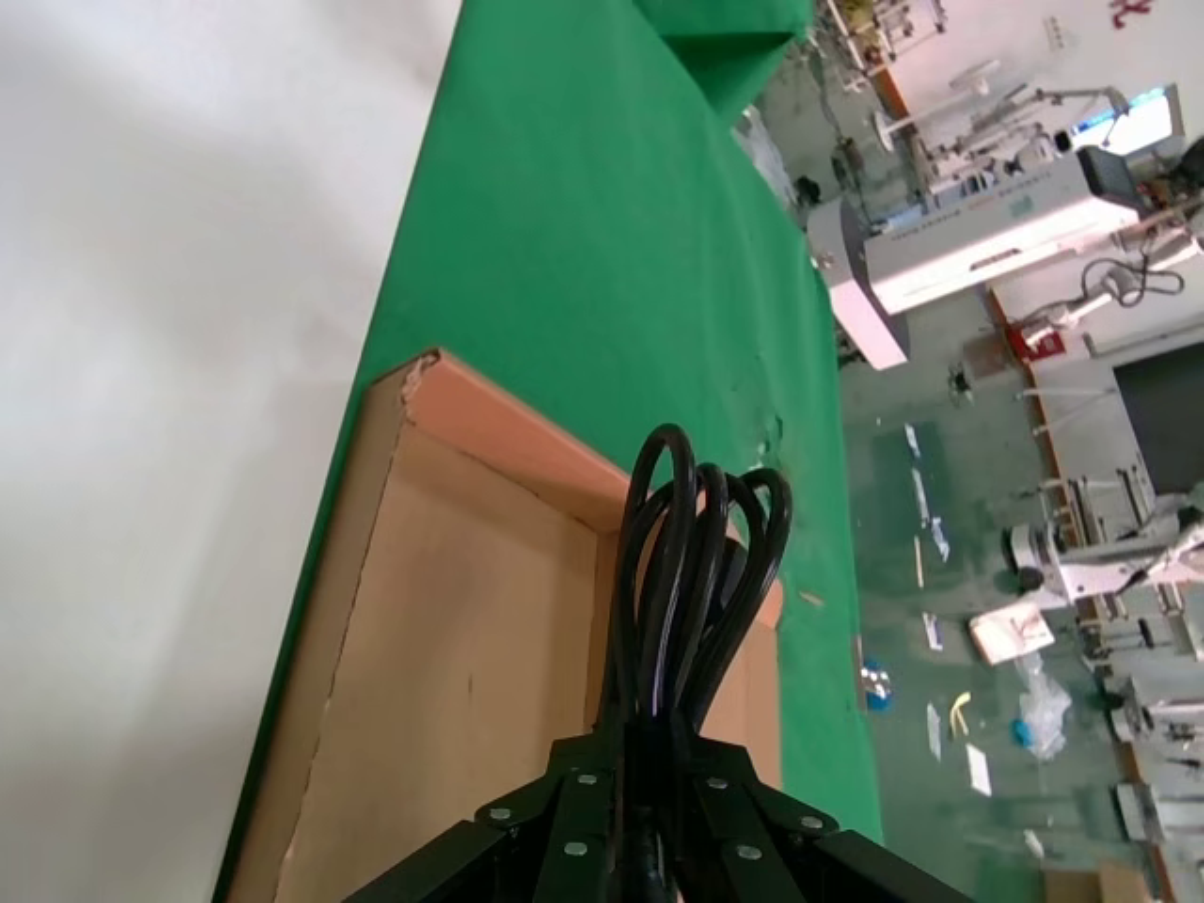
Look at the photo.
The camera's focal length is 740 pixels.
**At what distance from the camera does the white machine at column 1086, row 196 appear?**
254.2 centimetres.

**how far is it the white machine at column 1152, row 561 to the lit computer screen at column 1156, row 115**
336.3 centimetres.

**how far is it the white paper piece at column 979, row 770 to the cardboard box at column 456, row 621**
366.2 centimetres.

